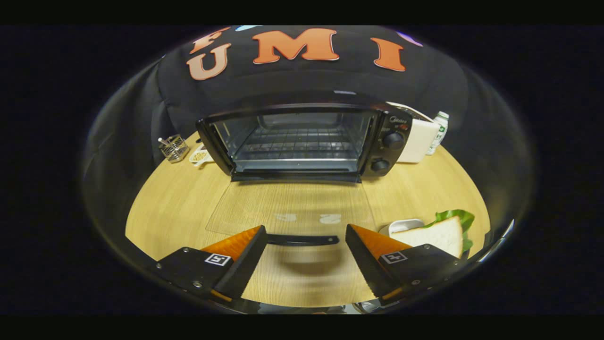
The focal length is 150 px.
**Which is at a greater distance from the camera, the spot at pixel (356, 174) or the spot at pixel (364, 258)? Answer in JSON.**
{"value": "spot at pixel (356, 174)"}

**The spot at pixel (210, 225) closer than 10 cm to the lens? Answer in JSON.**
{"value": false}

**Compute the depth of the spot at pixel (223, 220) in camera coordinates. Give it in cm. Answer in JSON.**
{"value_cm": 26.7}

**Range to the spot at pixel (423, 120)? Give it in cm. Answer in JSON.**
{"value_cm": 26.9}

